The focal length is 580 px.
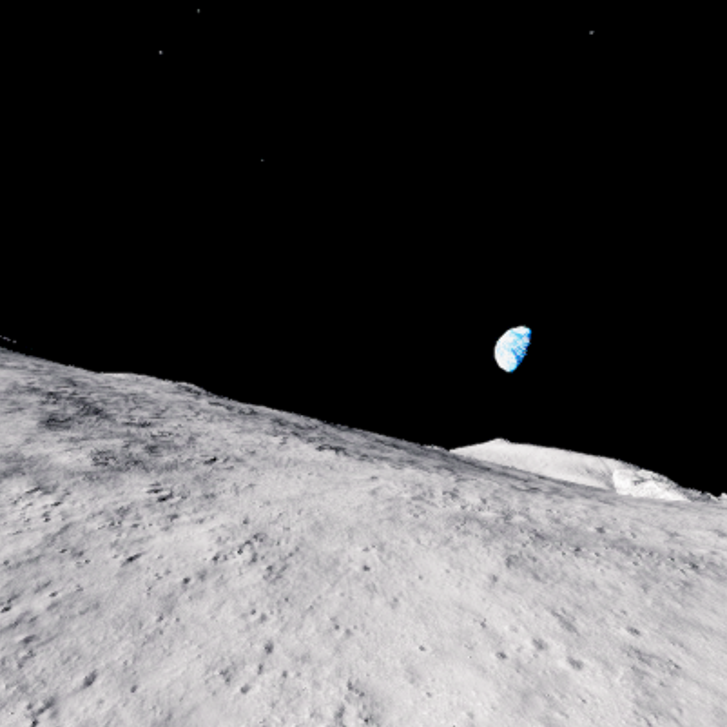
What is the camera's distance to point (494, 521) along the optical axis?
23053 millimetres

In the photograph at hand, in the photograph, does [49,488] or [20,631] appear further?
[49,488]

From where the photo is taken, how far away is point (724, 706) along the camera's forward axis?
9.96m

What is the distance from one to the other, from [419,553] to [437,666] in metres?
6.63

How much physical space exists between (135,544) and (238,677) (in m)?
7.33

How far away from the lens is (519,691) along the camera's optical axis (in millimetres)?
10647

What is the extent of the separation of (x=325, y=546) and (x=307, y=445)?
30.3 meters

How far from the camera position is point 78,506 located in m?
20.0

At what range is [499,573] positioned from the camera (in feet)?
54.3

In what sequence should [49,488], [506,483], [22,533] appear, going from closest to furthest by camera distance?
[22,533] → [49,488] → [506,483]

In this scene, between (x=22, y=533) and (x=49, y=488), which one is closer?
(x=22, y=533)

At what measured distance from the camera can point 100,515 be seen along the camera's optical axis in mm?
19356

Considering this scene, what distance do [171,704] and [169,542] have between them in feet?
25.2

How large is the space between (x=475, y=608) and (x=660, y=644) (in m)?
4.12

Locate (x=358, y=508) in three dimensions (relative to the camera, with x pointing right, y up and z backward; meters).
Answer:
(-0.02, -5.73, -23.78)

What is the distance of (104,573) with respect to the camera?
49.8 feet

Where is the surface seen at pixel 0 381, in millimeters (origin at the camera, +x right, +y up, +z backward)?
(-27301, -1215, -48522)

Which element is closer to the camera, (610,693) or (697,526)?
(610,693)

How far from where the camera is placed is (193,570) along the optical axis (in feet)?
51.8

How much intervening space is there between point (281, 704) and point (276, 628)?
2663 mm

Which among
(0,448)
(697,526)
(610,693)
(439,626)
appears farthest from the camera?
(0,448)

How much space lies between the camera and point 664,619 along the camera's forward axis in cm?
1346

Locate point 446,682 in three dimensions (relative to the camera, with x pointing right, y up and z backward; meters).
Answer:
(1.61, -5.80, -10.99)
